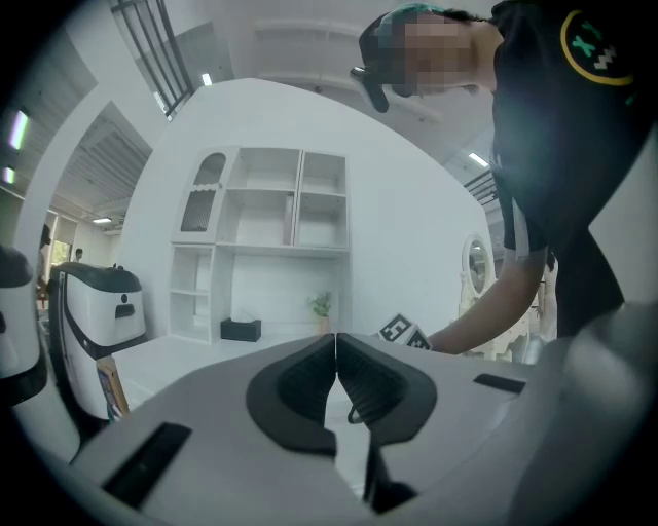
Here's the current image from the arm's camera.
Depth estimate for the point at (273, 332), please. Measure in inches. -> 34.6 in, roughly.
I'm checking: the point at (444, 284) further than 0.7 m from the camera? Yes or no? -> yes
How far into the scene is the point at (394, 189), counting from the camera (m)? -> Maybe 1.254 m.
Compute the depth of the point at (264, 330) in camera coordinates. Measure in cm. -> Around 86.8 cm.
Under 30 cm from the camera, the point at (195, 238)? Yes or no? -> no
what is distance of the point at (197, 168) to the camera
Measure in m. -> Its depth is about 0.707 m.
